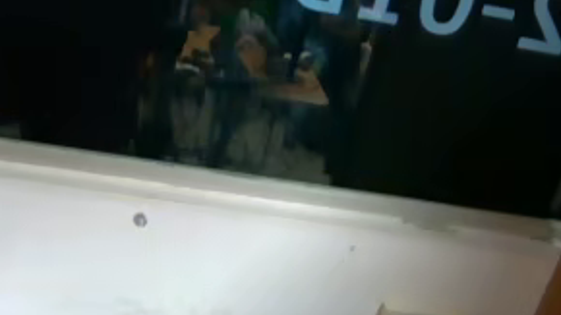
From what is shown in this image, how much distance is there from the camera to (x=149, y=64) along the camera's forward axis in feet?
2.470

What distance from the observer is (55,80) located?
2.430 ft

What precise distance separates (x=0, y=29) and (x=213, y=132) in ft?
0.944

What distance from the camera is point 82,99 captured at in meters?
0.755

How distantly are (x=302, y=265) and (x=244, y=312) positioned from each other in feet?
0.338

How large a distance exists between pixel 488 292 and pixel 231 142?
40.6 cm

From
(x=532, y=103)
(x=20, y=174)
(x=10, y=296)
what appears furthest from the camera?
(x=532, y=103)

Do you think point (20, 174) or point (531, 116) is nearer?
point (20, 174)

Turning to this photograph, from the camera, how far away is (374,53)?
2.593 ft

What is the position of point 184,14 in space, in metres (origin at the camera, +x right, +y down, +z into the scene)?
(-0.115, -0.170, 0.736)

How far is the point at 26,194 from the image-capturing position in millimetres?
738

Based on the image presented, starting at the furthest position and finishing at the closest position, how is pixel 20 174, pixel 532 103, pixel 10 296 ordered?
pixel 532 103 > pixel 10 296 > pixel 20 174

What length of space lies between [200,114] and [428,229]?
0.329 metres

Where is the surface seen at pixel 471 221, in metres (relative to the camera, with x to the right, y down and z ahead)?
(0.250, 0.085, 0.878)

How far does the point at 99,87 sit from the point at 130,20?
0.093 metres

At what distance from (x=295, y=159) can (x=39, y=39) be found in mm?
354

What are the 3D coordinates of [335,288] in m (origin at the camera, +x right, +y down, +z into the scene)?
(0.070, 0.175, 0.855)

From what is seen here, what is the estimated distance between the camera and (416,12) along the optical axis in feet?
2.557

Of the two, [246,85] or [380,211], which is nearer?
[246,85]

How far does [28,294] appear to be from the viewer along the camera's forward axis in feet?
2.598

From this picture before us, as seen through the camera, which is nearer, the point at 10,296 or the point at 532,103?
the point at 10,296

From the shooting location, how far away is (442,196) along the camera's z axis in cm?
88.3

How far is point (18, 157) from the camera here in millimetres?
733
